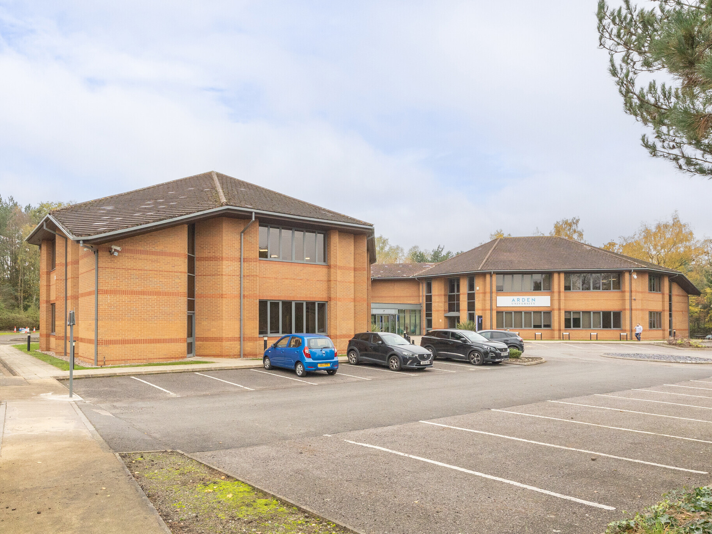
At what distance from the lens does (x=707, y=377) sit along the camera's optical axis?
1877 cm

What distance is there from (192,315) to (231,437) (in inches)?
584

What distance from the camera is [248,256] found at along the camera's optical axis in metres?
22.8

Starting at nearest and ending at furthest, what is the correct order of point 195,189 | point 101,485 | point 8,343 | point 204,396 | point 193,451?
point 101,485 → point 193,451 → point 204,396 → point 195,189 → point 8,343

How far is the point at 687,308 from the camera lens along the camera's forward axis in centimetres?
4989

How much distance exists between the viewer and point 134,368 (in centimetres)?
1791

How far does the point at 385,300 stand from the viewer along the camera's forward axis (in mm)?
53247

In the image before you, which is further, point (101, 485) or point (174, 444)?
point (174, 444)

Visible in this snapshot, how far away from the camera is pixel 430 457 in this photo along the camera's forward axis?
7.35m

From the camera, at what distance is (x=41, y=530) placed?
4577mm

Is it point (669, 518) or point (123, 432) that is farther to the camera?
point (123, 432)

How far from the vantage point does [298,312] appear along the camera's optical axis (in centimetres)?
2454

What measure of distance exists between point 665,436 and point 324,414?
6279mm

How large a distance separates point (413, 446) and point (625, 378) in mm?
12871

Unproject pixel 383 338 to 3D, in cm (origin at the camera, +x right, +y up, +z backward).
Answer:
(112, -288, -2064)

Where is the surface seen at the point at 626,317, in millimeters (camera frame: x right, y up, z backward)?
(22423, -4217, -42603)

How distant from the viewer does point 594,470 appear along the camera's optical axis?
268 inches

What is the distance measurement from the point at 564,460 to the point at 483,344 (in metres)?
16.1

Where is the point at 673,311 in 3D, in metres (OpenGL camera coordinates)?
(29.48, -4.10, -47.61)

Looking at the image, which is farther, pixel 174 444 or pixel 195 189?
pixel 195 189

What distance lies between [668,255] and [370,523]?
64931 mm

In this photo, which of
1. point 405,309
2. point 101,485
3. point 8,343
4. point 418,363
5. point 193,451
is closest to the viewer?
point 101,485

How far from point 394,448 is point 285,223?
17458 millimetres
